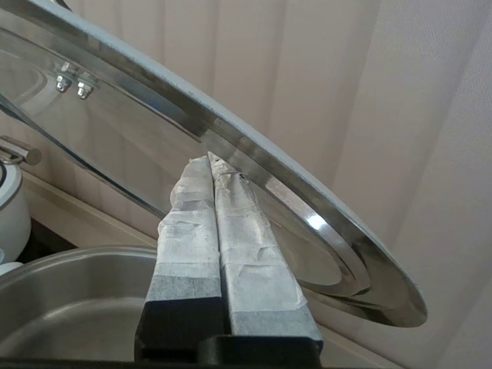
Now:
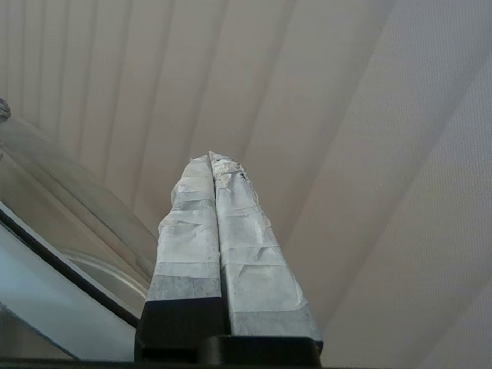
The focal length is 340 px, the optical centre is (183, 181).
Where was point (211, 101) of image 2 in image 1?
[221, 68]
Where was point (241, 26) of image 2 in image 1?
out of view
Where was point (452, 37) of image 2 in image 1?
out of view
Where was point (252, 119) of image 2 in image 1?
[266, 75]
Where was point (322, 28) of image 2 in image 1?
out of view
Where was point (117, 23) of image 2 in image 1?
[106, 14]
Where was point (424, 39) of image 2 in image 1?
out of view
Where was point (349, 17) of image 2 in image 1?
out of view
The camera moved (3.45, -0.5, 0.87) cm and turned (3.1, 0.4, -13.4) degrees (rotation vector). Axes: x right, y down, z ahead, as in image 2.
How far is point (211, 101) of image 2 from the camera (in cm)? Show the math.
Match in image 1: (221, 68)
Lens distortion: small
Corrected for the turn = (221, 68) rotated by (-3.1, -0.4, 13.4) degrees = (241, 99)
Parallax in x = 241 − 211 = 30 px
Pixels from centre = 241 − 183 = 58 px
Depth = (focal length × move right − pixels from centre × move ahead) / parallax = (340 × 3.45 − 58 × 0.87) / 30 = (1173 − 50.46) / 30 = 1122.54 / 30 = 37.4 cm
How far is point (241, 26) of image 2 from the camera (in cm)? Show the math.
Match in image 1: out of view, so can't triangulate
Depth by eye ≈ 33.5 cm
